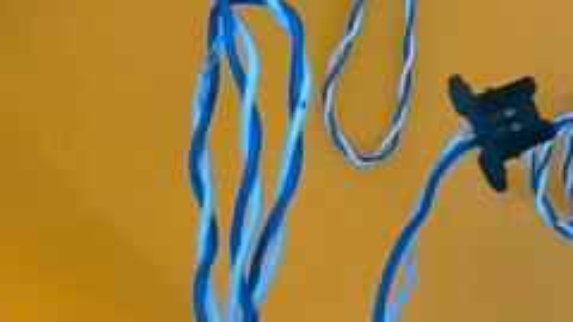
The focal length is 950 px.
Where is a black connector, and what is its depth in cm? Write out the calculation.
Location: (493, 108)
Opposite edges: (473, 136), (537, 109)
Apparent span = √((537 - 473)² + (136 - 109)²) = 69 px
Real span ≈ 1.7 cm
Distance = focal length × real span / apparent span = 950 × 1.7 / 69 = 23.4 cm
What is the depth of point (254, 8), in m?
0.234
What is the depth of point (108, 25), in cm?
23.7
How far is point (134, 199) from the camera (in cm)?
24.8
